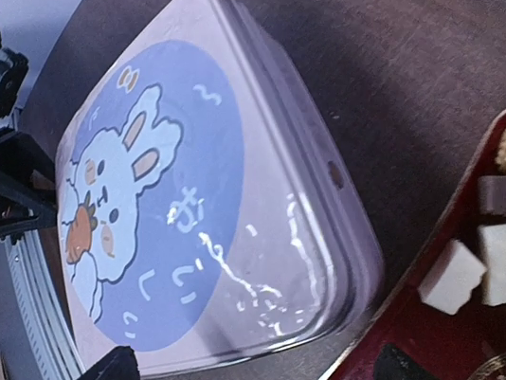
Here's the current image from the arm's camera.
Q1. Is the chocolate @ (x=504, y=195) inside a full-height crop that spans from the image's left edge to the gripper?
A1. No.

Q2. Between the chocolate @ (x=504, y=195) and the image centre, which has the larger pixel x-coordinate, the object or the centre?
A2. The object.

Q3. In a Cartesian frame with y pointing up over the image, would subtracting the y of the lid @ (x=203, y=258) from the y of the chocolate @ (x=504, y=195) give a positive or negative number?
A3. Positive.

